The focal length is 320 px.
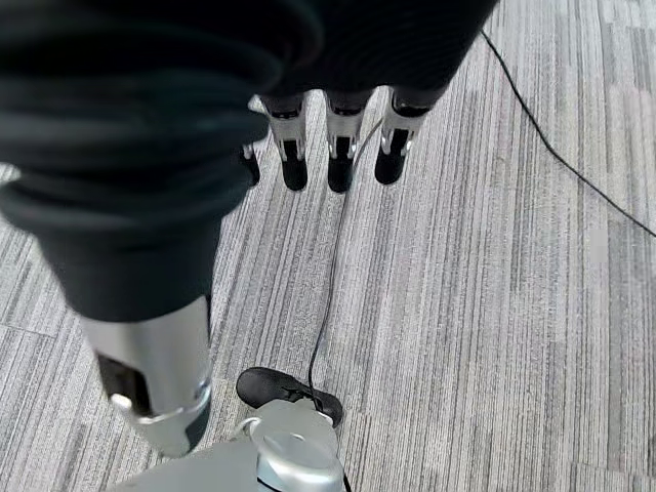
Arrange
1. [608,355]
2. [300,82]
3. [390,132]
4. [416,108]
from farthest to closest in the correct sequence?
[608,355] → [390,132] → [416,108] → [300,82]

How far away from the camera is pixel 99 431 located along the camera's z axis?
0.57 meters

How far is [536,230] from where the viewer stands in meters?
0.62

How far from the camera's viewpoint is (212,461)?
0.772 feet

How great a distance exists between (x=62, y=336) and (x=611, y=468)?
3.289 ft

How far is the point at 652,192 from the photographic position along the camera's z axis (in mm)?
636

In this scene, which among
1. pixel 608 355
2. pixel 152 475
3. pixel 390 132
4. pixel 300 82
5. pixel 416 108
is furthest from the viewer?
pixel 608 355

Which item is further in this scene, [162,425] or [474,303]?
[474,303]

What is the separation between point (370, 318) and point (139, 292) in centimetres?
55.7

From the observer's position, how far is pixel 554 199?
636 mm

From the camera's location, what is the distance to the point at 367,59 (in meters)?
0.07

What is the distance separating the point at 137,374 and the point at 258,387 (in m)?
0.46

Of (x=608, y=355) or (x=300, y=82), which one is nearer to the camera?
(x=300, y=82)

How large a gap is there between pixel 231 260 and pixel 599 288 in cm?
68.8

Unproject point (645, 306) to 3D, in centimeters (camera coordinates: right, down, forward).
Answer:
(60.9, 8.3, 58.6)

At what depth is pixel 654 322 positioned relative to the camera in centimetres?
58.0

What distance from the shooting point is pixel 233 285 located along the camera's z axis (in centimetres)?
61.5

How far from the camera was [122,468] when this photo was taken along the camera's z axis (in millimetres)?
559

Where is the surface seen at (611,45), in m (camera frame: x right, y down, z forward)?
(0.673, -0.487, 0.713)

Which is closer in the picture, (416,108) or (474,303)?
(416,108)

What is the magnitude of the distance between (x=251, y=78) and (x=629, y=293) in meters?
0.81

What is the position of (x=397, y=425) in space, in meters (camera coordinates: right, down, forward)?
(0.146, 0.283, 0.559)

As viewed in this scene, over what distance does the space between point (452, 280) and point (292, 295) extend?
0.987 feet
